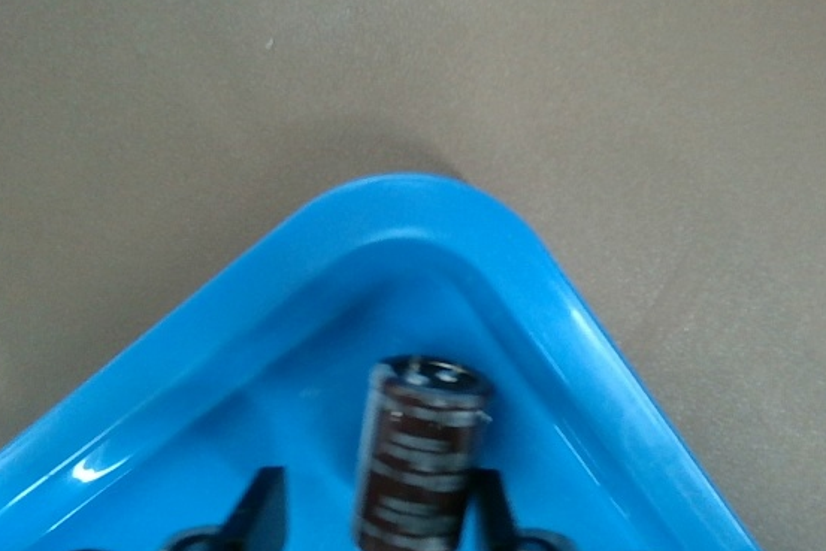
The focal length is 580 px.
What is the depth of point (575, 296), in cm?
12.0
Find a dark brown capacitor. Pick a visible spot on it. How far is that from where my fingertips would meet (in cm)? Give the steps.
Where the fingertips would meet: at (377, 517), depth ≈ 16.4 cm
Dark brown capacitor: at (418, 457), depth ≈ 12.8 cm
Ahead = object depth - fingertip depth = 12.8 - 16.4 = -3.6 cm
Right of the fingertips ≈ 1.1 cm
Down from the fingertips ≈ -2.7 cm
Straight-line distance = √(ahead² + right² + down²) = √((-3.6)² + 1.1² + (-2.7)²) = 4.6 cm
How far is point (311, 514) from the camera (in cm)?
16.8
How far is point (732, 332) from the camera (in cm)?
15.0
